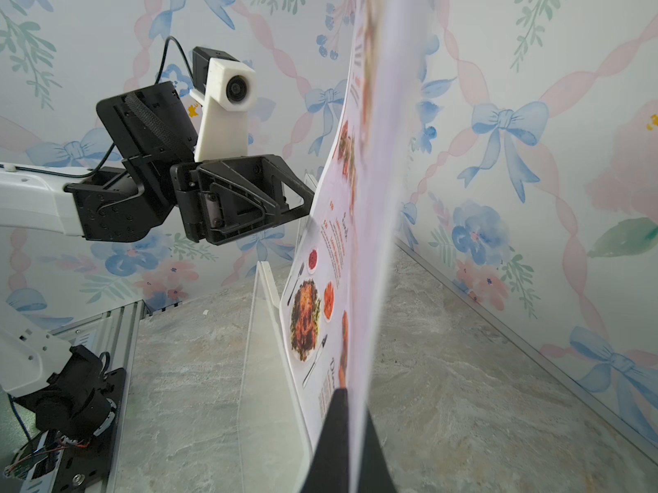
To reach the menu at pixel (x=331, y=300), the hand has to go left.
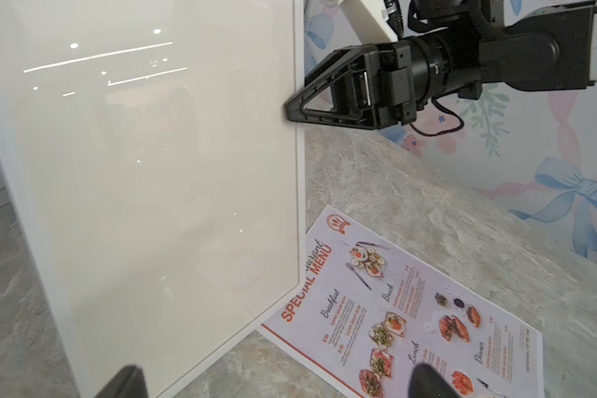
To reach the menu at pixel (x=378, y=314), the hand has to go right.
